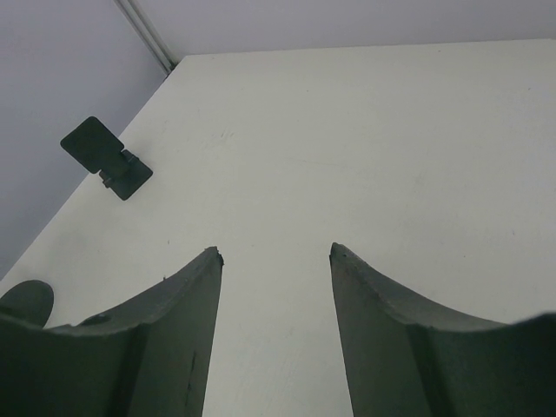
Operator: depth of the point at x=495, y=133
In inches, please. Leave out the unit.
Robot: 15
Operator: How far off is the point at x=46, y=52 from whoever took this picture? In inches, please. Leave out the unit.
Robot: 24
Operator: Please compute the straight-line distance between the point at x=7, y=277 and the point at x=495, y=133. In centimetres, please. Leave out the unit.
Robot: 76
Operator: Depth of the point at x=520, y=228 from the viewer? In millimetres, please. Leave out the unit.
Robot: 325
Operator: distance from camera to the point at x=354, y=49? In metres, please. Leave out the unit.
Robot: 0.58
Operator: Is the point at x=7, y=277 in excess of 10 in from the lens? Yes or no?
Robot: yes
